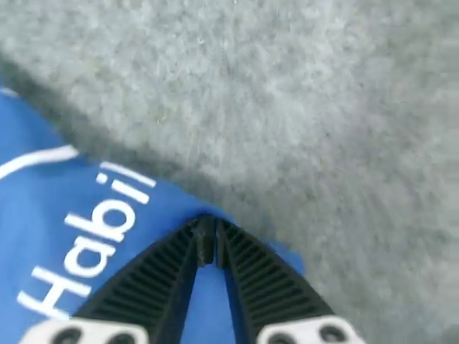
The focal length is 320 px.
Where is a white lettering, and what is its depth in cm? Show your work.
Location: (86, 243)
Opposite edges: (82, 277), (94, 241)
Apparent size = sqrt((94 - 82)^2 + (277 - 241)^2) = 38 px
True size ≈ 1.4 cm
Distance = focal length * true size / apparent size = 320 * 1.4 / 38 = 11.8 cm
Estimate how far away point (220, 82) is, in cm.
12.1
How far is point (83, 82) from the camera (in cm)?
11.5
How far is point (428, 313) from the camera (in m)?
0.161
